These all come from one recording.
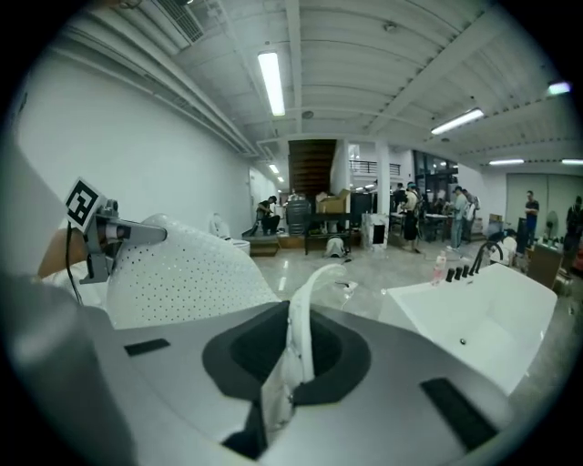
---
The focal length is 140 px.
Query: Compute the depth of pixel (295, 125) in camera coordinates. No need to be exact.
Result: 2.6 m
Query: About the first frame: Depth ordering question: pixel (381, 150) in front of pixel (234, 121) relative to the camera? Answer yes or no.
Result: no
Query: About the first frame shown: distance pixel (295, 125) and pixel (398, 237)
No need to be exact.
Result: 3.8 m
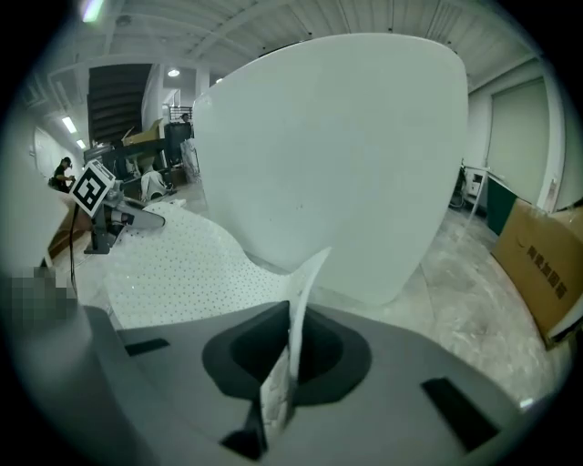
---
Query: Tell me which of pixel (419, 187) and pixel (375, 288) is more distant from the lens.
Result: pixel (375, 288)
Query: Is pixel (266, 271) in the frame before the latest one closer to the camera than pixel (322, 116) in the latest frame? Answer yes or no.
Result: no
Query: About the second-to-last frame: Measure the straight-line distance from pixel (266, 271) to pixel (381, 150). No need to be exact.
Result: 3.8 m
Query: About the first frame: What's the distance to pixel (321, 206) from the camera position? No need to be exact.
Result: 3.1 m
